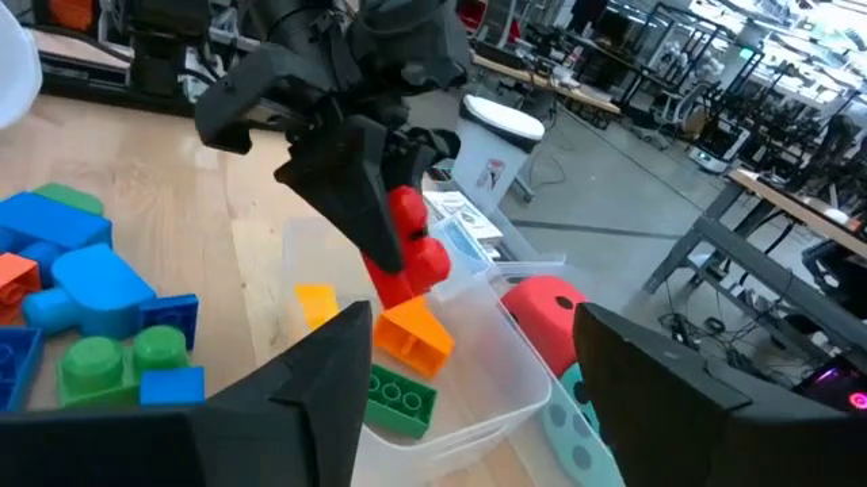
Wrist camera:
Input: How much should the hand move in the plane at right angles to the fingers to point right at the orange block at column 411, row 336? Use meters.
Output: 0.033 m to the left, 0.133 m down
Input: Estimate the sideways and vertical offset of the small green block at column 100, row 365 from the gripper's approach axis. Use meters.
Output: 0.196 m to the left, 0.089 m down
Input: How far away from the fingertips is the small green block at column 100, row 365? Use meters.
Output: 0.239 m
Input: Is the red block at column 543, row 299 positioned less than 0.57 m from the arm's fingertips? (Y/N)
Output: Y
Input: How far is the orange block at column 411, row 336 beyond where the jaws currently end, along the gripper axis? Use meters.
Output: 0.203 m
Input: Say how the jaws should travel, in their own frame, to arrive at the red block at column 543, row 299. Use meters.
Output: 0.080 m to the right, 0.120 m down, 0.241 m forward
